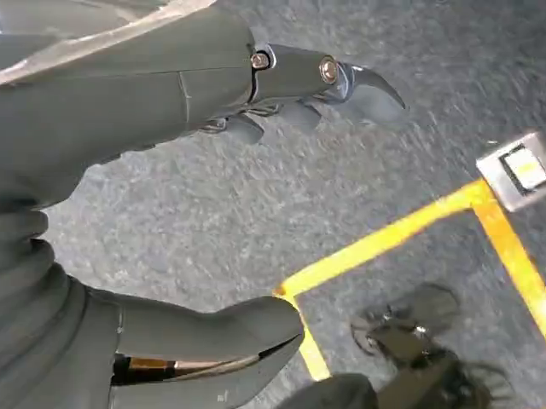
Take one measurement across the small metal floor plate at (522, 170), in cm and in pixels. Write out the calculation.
Actual size ≈ 12.2 cm
Edge pixels: (506, 144), (539, 198)
Size in pixels = √((539 − 506)² + (198 − 144)²) = 63 px
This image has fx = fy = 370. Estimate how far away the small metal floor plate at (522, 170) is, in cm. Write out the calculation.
Depth = focal length × actual size / size in pixels = 370 × 12.2 / 63 = 71.7 cm
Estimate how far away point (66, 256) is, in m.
1.295
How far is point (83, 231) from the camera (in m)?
1.248
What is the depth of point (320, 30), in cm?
85.0
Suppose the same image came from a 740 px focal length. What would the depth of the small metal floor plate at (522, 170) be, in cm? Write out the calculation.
Depth = focal length × actual size / size in pixels = 740 × 12.2 / 63 = 143.3 cm
